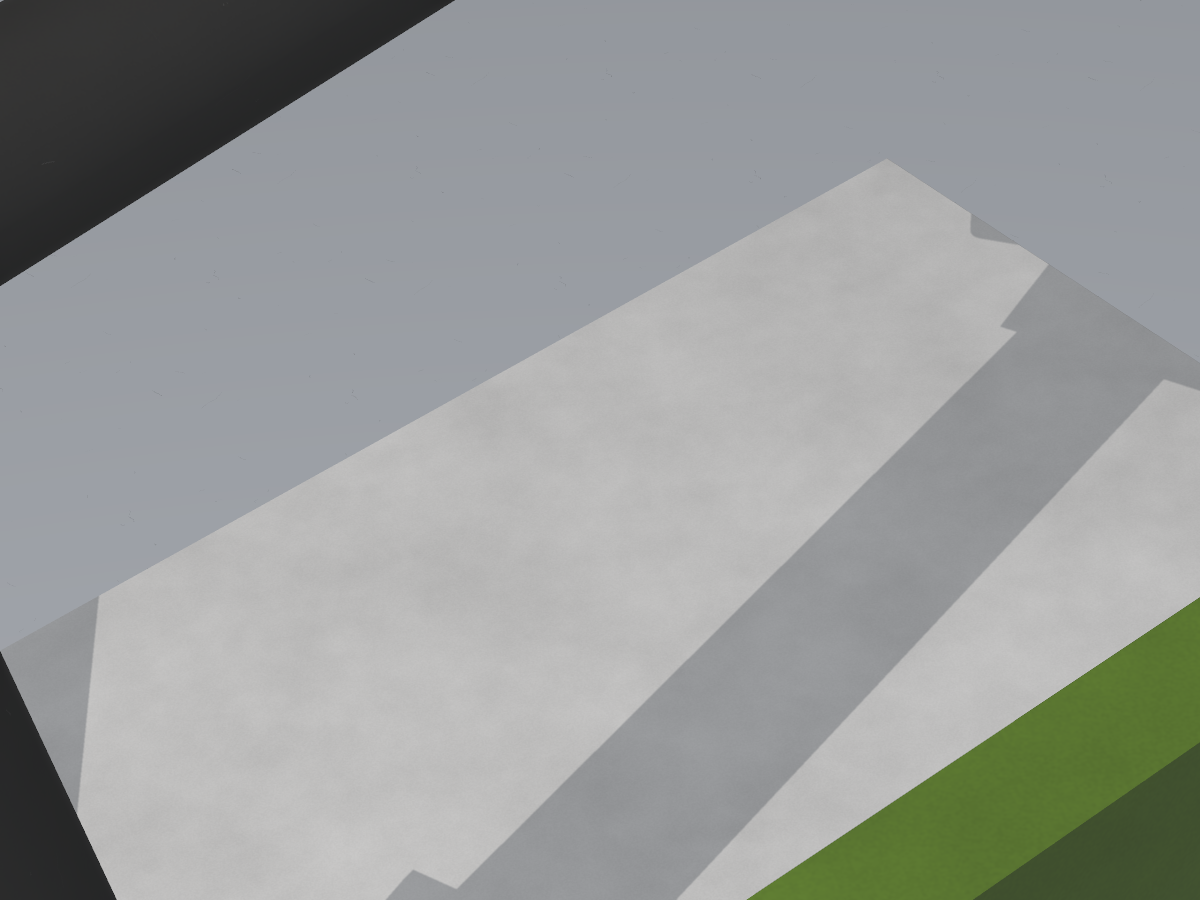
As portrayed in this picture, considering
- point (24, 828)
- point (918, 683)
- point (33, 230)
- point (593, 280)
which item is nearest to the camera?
point (33, 230)

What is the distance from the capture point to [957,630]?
1.23 metres

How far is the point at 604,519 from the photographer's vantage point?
4.248 ft

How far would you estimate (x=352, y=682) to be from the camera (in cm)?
123.7

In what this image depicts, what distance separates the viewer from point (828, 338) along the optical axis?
1.37m

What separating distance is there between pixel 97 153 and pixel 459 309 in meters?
1.97

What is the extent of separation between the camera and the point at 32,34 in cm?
71.7

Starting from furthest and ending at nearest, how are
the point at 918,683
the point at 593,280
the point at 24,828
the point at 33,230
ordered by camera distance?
the point at 593,280
the point at 918,683
the point at 24,828
the point at 33,230

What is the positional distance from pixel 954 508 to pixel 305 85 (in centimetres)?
56.3

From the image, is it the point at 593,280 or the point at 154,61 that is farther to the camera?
the point at 593,280

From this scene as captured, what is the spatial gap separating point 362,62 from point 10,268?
7.525 feet

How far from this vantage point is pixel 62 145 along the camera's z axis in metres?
0.71

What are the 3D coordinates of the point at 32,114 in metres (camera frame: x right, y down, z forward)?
(-0.129, -0.076, 0.706)

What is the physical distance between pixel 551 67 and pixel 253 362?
1.568 feet

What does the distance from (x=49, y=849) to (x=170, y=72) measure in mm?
210

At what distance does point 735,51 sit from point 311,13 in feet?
7.24

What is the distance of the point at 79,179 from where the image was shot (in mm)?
716

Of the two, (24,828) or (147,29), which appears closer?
(147,29)

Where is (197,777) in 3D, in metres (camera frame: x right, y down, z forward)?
(-0.156, 0.127, 1.206)

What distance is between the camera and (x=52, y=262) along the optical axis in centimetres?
278.9

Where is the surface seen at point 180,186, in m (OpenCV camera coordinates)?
(-0.385, -0.242, 2.858)

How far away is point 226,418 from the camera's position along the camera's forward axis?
8.561ft
